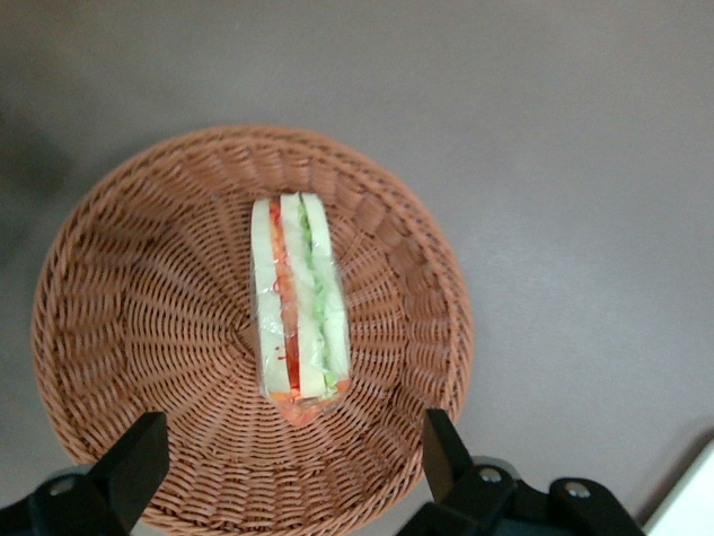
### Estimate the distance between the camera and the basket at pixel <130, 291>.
About 32.8 cm.

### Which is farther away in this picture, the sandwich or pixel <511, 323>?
Pixel <511, 323>.

